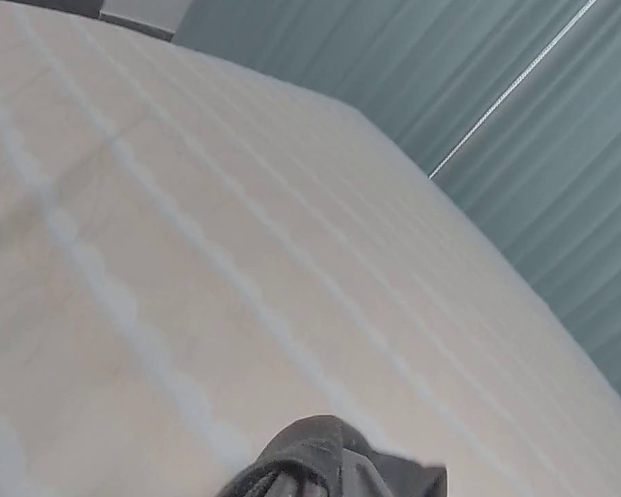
Q1. Tell me how far it is between the surface at (405, 51) and the surface at (52, 416). Reply in plain English.
A1. The distance of the surface at (405, 51) from the surface at (52, 416) is about 1.54 m.

Q2. Determine whether the surface at (582, 206) is located at a distance greater than 2 m from the camera. Answer yes or no.
A2. No.

Q3. distance camera the surface at (491, 65)
Reply in plain English.
A3. The camera depth at the surface at (491, 65) is 1.16 m.

Q4. For my depth test, please say which of the surface at (206, 29) and the surface at (405, 51) is the farther object. Reply in plain English.
A4. Depth comparison of the surface at (206, 29) and the surface at (405, 51): the farther is the surface at (206, 29).

Q5. Could you check if the surface at (559, 311) is closer to the camera than 0.5 m? Answer yes or no.
A5. No.

Q6. In three-dimensional space, how far apart are the surface at (491, 65) and the surface at (348, 21)? Reply in plain English.
A6. The Euclidean distance from the surface at (491, 65) to the surface at (348, 21) measures 0.62 m.

Q7. Work out how far the surface at (582, 206) is from the surface at (206, 29). Reply in plain English.
A7. The distance of the surface at (582, 206) from the surface at (206, 29) is about 1.94 m.

Q8. What distance separates the surface at (52, 416) from the camera? Reply in plain English.
A8. Along the camera's viewing axis, the surface at (52, 416) is 0.11 m out.

